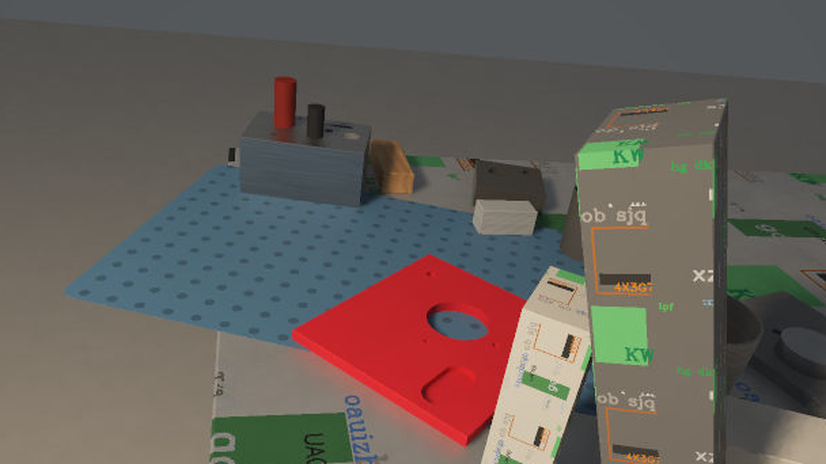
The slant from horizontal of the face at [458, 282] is 0 deg.
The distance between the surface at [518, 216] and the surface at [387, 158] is 172 millimeters.
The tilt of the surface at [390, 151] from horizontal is 0 deg.
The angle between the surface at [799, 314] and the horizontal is 0 deg.
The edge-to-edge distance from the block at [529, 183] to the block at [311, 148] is 118 millimeters.
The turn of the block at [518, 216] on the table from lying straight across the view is 12 deg.
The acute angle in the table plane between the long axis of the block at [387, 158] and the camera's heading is 15 deg.
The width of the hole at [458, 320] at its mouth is 51 millimeters.
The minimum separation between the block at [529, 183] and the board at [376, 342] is 142 millimeters.
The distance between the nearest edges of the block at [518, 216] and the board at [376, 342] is 84 millimeters.
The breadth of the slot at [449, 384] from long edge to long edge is 23 millimeters.
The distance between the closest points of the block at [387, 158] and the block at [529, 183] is 66 millimeters.
